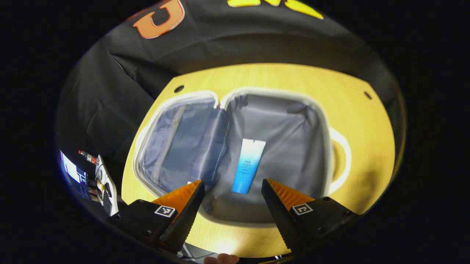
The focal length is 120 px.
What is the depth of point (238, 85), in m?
0.356
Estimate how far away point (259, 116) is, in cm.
26.5
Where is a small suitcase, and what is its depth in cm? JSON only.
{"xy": [315, 121], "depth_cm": 19.4}
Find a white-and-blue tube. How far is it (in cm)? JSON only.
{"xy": [248, 165], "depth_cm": 21.0}
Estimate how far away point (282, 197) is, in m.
0.090
